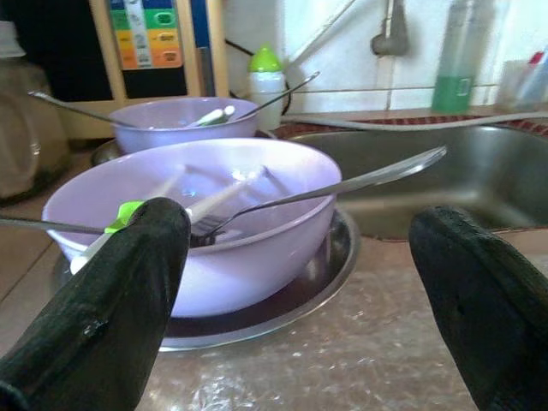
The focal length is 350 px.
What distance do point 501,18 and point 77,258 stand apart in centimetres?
73.7

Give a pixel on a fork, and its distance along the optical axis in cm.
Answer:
(351, 182), 16.2 cm

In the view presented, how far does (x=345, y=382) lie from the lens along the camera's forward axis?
148mm

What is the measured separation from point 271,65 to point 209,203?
0.333 meters

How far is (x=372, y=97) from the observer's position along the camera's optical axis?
61.5cm

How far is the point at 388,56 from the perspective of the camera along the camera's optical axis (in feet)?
1.923

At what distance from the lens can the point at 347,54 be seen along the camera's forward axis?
0.576 metres

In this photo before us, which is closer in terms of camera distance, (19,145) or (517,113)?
(19,145)

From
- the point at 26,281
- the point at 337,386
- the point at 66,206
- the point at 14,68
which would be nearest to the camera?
the point at 337,386

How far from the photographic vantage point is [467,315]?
0.073m

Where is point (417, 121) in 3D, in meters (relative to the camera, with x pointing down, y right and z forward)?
(-0.141, 0.236, 0.567)

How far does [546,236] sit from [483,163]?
372 mm

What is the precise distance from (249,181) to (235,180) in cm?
1.4

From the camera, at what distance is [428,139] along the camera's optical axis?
0.558 metres

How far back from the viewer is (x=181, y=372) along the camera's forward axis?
15.5cm

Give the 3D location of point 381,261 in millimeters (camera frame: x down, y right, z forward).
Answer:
(36, 69, 223)

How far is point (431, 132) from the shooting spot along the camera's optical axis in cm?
55.3

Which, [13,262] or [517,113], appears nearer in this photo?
[13,262]
